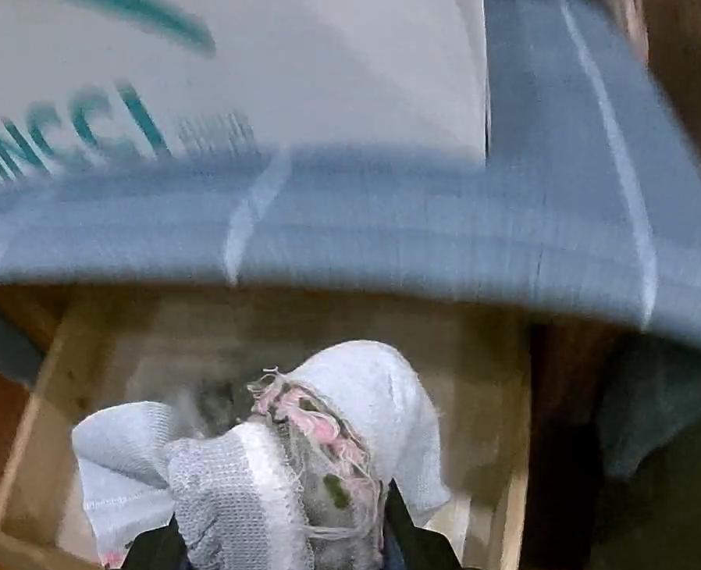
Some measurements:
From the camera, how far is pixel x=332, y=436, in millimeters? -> 96 mm, roughly.
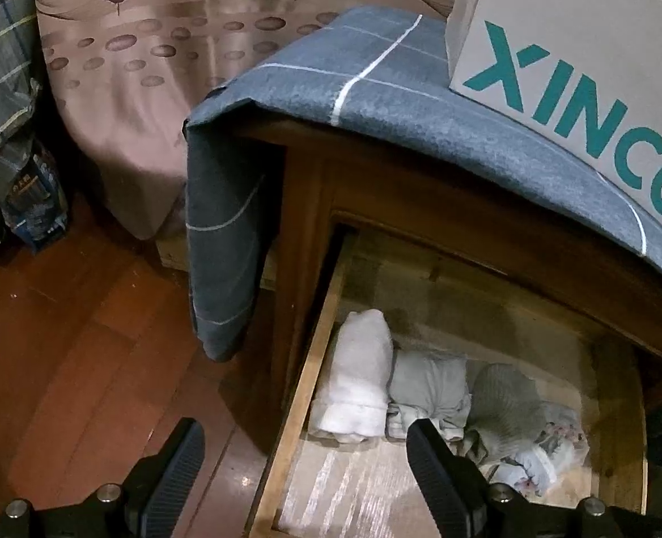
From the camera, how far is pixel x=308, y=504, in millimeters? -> 215 mm, roughly.
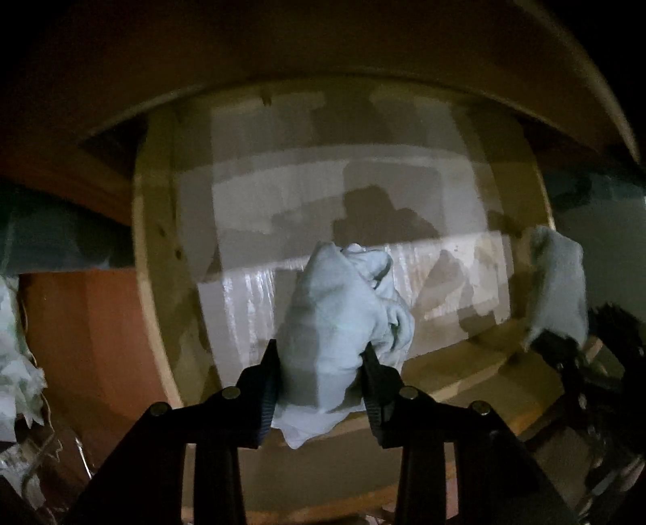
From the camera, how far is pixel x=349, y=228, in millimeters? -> 233 mm, roughly.
